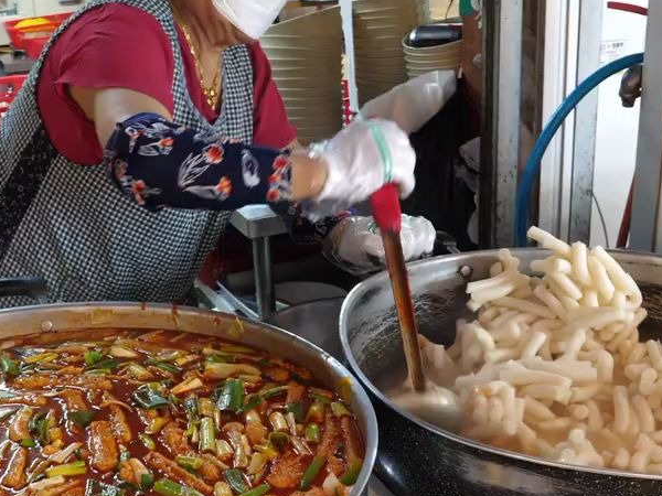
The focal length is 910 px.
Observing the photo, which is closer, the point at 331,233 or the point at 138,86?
the point at 138,86

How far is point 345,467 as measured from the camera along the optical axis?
120 centimetres

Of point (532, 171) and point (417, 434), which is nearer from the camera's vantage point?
point (417, 434)

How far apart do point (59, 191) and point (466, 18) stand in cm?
146

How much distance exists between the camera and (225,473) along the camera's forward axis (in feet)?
4.04

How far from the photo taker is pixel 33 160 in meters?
1.84

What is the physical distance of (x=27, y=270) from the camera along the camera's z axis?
190 centimetres

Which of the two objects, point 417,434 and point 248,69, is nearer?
point 417,434

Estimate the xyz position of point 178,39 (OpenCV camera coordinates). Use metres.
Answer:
(-0.31, -0.42, 1.82)

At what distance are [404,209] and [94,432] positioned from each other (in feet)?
5.40

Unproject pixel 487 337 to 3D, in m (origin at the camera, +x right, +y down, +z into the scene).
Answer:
(0.24, 0.14, 1.45)

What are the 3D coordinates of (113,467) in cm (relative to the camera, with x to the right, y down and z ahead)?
(-30, 31, 126)

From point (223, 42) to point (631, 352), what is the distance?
1022 millimetres

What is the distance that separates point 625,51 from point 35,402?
1897 millimetres

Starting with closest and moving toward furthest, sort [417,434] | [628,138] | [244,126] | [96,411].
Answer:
[417,434], [96,411], [244,126], [628,138]

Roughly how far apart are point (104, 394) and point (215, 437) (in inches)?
8.8

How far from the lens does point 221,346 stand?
5.02 ft

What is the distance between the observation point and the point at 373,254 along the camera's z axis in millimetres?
1953

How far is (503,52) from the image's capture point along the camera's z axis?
220cm

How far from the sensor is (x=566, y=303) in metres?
1.48

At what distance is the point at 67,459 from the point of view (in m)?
1.26

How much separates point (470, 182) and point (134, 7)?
1.33 metres

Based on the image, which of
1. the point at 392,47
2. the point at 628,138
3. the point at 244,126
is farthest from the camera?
the point at 392,47
